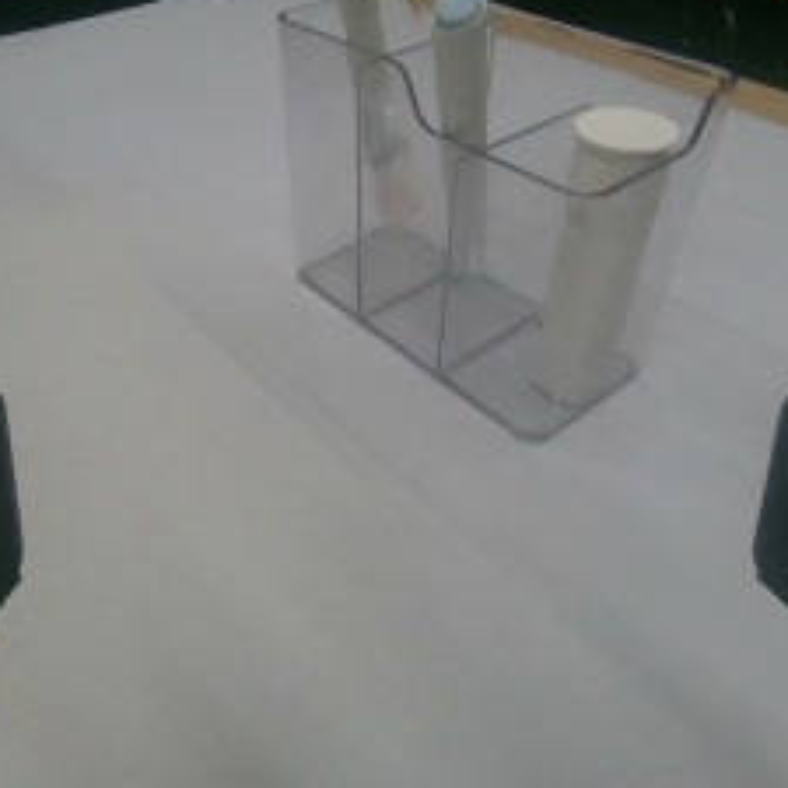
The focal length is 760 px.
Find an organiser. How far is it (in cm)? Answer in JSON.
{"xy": [492, 250], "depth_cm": 21.1}
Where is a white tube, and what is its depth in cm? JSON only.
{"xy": [628, 134], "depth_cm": 19.6}
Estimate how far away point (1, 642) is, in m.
0.19
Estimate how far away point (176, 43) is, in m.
0.54
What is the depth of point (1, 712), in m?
0.18
